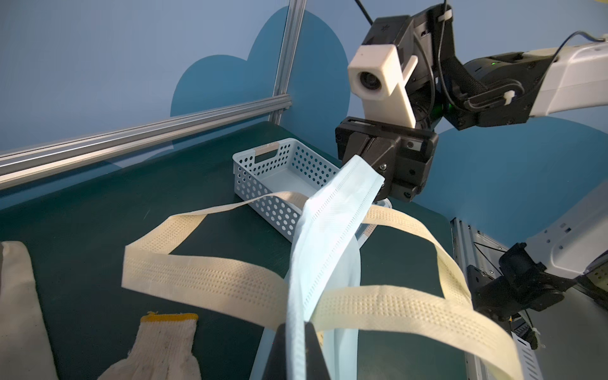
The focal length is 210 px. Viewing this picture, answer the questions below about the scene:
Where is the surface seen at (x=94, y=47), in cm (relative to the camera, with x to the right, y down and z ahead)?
(-30.8, -22.0, 31.7)

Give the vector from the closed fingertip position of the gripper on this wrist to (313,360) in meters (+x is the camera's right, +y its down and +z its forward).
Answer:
(0.004, -0.002, -0.025)

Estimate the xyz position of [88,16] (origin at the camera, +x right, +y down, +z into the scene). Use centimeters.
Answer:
(-29.5, -24.6, 29.6)

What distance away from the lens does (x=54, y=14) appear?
27.0cm

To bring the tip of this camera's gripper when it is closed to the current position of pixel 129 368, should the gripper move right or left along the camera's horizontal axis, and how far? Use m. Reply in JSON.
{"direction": "left", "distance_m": 0.179}

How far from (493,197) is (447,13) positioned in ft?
2.07

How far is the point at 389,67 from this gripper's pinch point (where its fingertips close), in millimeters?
164

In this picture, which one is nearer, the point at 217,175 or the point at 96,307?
the point at 96,307

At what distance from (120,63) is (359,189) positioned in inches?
17.66

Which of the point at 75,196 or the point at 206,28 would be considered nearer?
the point at 75,196

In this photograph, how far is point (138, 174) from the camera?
1.340 ft

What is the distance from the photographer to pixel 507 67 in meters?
0.20

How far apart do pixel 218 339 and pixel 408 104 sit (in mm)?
320

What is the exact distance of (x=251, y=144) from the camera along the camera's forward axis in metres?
0.60

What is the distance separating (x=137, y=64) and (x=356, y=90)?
412 millimetres

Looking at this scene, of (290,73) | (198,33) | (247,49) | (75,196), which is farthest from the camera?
(290,73)

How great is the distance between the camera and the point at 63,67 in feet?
0.98

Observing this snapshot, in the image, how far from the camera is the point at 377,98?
0.17 m

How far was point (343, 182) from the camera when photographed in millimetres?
146

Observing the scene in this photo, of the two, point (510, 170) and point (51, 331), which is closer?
point (51, 331)

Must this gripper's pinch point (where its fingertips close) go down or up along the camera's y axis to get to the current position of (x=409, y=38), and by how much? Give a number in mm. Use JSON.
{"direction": "up", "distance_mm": 169}

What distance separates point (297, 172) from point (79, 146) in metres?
0.41

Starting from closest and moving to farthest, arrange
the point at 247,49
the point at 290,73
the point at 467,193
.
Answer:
the point at 247,49
the point at 467,193
the point at 290,73

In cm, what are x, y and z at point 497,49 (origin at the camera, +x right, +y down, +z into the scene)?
(44.8, -33.0, 48.4)

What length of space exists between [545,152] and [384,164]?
25.15 inches

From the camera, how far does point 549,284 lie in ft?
1.18

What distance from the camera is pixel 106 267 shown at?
285 mm
